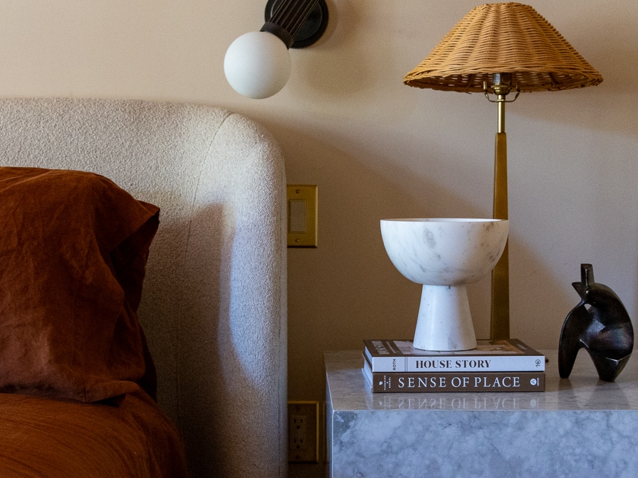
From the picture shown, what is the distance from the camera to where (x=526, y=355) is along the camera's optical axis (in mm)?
985

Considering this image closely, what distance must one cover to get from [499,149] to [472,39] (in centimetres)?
18

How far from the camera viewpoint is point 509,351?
101 cm

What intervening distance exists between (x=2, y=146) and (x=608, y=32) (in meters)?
1.03

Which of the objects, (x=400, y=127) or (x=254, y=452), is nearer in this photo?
(x=254, y=452)

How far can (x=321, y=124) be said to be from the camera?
1300mm

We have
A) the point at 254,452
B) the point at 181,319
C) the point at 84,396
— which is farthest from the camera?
the point at 181,319

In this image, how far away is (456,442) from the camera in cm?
88

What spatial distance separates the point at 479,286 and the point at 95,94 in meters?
0.74

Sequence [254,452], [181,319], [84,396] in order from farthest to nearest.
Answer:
[181,319] > [254,452] > [84,396]

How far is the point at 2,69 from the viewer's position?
4.19 ft

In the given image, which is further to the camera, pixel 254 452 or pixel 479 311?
pixel 479 311

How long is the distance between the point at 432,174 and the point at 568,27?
1.10 feet

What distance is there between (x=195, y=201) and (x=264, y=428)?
38cm

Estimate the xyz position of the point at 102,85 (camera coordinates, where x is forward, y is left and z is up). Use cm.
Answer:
(128, 37, 26)

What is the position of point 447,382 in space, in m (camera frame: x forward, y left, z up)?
(0.97, -0.16, -0.18)

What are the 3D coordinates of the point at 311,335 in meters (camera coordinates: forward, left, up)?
(1.32, 0.01, -0.17)

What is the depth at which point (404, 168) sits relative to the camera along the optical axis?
1.31 m

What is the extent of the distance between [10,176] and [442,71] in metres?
0.61

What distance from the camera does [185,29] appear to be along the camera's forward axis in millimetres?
1280

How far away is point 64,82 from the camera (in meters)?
1.28

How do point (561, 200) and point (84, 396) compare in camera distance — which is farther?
point (561, 200)

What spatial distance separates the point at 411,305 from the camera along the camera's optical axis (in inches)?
52.3
